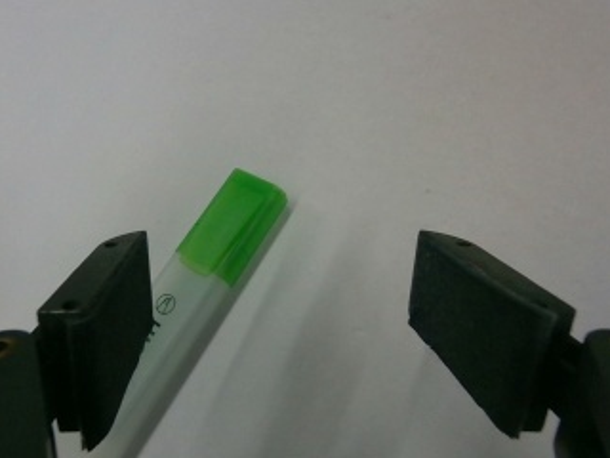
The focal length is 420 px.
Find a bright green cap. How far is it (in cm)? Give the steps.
Position in the image: (223, 239)
Edge pixels: (201, 273), (262, 182)
Apparent size = √((262 - 201)² + (273 - 182)²) = 110 px
Real size ≈ 4.0 cm
Depth = focal length × real size / apparent size = 420 × 4.0 / 110 = 15.3 cm
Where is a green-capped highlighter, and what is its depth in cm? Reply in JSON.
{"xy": [199, 277], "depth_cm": 14.2}
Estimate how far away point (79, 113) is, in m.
0.214
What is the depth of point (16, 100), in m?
0.230
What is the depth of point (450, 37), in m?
0.181
